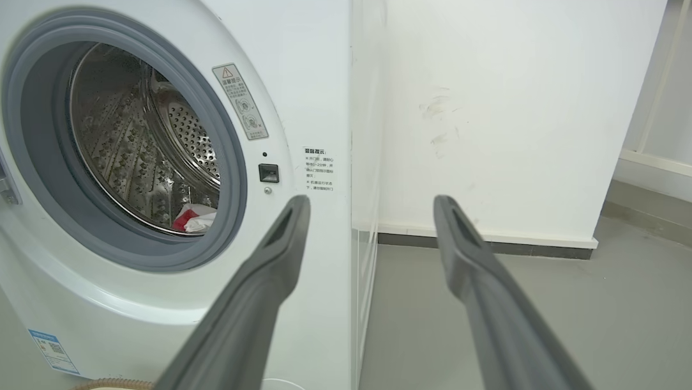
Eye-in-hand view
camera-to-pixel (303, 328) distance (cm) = 44.8
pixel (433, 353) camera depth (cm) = 69.3
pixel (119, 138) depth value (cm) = 69.2
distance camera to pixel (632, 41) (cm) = 72.2
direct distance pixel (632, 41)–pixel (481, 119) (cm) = 41.6
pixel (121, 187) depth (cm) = 67.8
